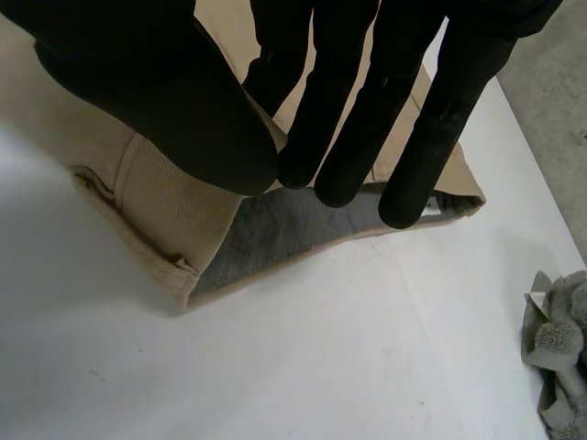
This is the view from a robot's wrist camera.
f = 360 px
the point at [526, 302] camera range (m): 0.386
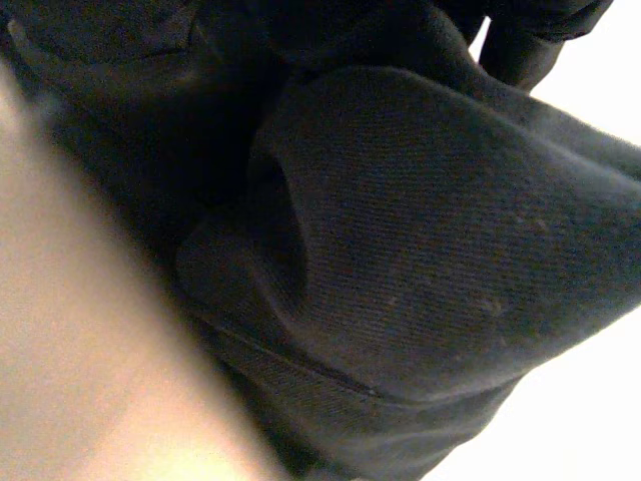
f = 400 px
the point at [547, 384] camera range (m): 0.493
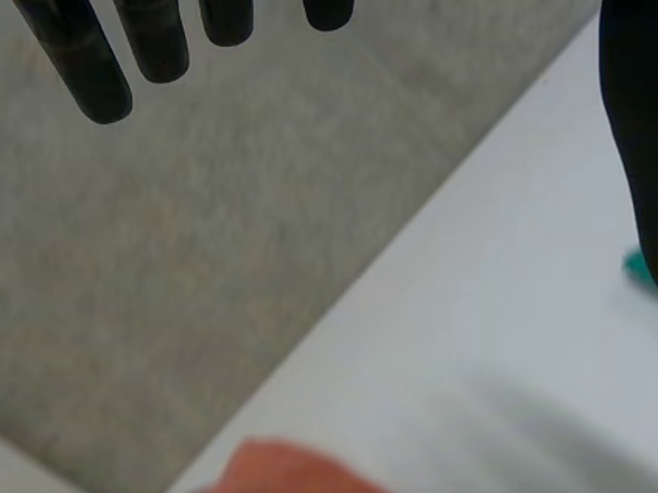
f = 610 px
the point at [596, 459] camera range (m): 0.276
